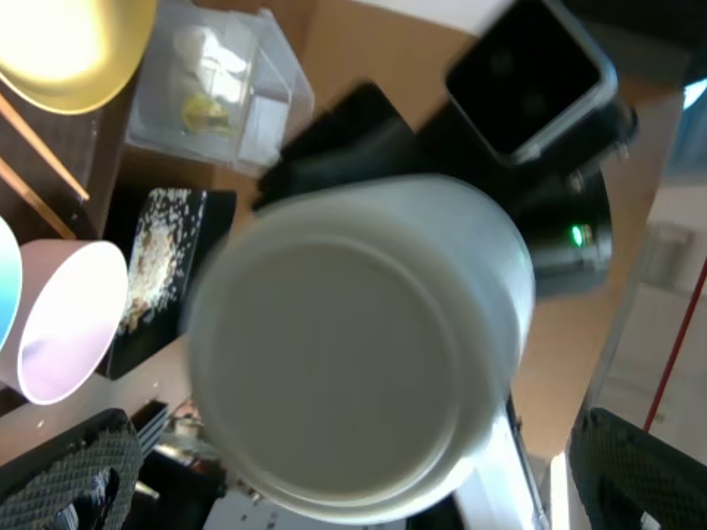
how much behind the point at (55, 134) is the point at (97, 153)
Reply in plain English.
My estimate is 5.3 cm.
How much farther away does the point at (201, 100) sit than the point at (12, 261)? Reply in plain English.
Depth difference is 24.0 cm.
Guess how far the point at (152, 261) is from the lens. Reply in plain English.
Maybe 52.8 cm.
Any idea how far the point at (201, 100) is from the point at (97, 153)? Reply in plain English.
About 15.1 cm.
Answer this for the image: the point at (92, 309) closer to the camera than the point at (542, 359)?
Yes.
